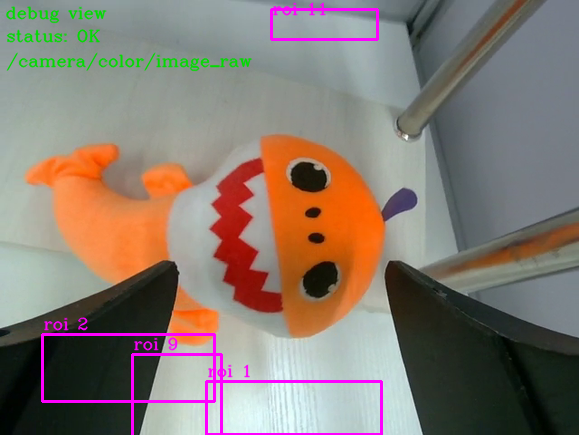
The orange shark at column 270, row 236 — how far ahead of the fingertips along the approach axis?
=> Roughly 2.1 cm
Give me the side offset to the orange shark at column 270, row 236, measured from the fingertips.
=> Left: 0.5 cm
